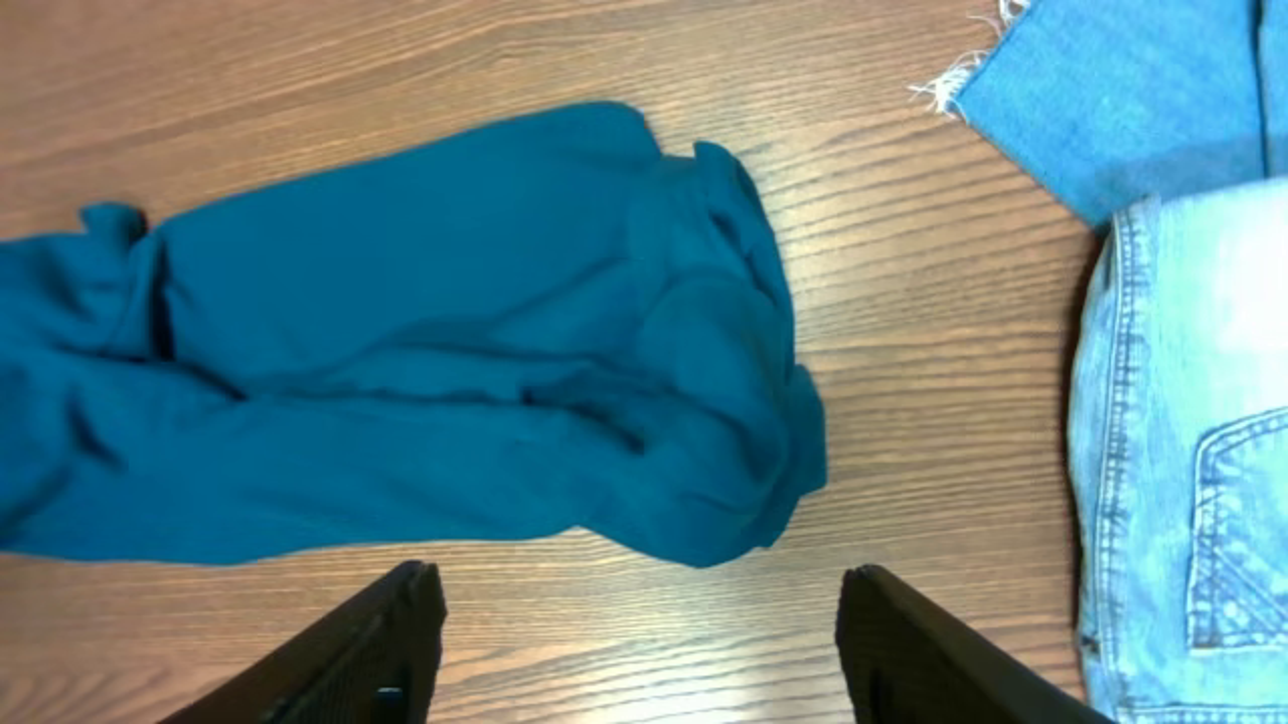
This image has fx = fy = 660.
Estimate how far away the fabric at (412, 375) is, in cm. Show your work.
True size ≈ 24.2 cm
Endpoints: (412, 151), (412, 539)
Size in pixels = 539 - 151 = 388 px
Distance = focal length × true size / size in pixels = 660 × 24.2 / 388 = 41.2 cm
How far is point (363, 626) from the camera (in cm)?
7.1
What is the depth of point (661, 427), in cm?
33.8
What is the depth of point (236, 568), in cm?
44.8
